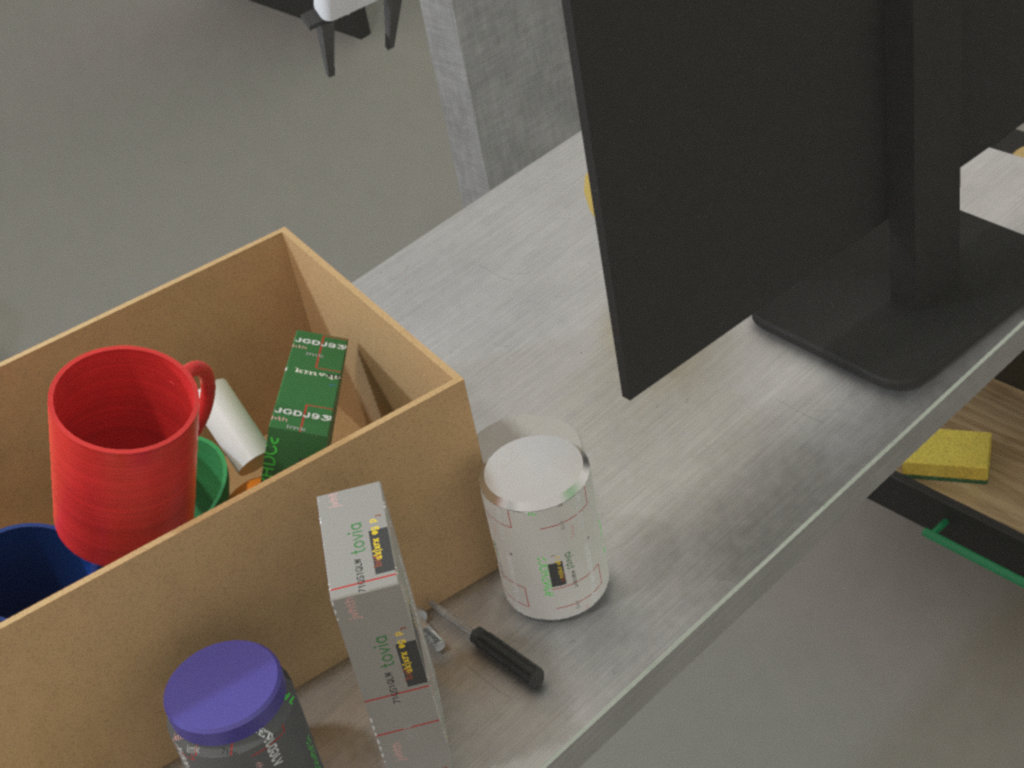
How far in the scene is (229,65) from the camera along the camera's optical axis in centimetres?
373.6

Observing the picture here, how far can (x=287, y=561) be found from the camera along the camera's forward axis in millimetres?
1043

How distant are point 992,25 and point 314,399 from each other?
600 mm

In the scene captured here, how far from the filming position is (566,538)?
106.2 centimetres

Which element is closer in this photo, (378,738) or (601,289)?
(378,738)

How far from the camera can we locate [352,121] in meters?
3.431

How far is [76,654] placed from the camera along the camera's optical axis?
983 mm

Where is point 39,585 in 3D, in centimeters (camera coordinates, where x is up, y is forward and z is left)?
(-13.5, 108.8, 31.7)

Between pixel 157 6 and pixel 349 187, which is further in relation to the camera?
pixel 157 6

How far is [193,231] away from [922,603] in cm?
167.2

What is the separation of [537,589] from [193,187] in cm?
239.3

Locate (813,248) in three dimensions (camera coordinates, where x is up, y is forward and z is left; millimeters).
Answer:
(101, 1213, -225)

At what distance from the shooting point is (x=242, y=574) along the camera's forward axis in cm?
102.7

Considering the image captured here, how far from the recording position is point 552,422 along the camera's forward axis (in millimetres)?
1268

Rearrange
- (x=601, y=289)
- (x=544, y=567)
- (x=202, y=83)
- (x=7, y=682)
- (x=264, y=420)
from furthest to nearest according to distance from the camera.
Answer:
(x=202, y=83), (x=601, y=289), (x=264, y=420), (x=544, y=567), (x=7, y=682)

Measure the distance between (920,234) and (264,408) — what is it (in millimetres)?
533

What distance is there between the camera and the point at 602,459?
4.038 ft
